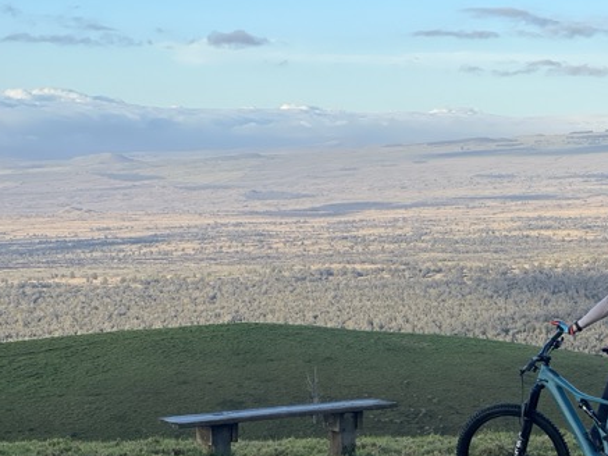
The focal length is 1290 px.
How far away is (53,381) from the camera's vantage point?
1161 inches

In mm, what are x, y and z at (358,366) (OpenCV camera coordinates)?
(1340, 3422, 31893)

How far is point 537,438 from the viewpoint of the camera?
10972mm

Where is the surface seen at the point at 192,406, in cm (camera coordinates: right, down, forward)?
(-244, 392, 2838)

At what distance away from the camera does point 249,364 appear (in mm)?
31376

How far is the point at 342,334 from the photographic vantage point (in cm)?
3531

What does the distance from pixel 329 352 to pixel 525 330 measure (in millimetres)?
31699

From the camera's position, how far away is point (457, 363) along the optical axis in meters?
32.5

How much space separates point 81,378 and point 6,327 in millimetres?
47131

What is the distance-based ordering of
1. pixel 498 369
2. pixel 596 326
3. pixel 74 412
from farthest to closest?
1. pixel 596 326
2. pixel 498 369
3. pixel 74 412

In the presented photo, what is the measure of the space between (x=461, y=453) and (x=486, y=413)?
399 mm

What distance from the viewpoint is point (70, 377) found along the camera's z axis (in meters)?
30.0

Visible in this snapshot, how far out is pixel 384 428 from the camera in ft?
88.9

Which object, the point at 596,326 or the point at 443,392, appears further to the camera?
the point at 596,326

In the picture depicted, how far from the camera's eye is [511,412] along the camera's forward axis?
9.99 m

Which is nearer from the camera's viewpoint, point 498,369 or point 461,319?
point 498,369

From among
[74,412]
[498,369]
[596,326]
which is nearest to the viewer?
[74,412]

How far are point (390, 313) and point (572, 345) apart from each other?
53.5 feet

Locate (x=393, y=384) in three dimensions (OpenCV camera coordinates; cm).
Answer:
(210, 370, 3045)

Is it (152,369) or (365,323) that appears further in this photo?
(365,323)

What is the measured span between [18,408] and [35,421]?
1044 millimetres

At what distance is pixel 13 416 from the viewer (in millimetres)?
26940

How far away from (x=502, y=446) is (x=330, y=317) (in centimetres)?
6200
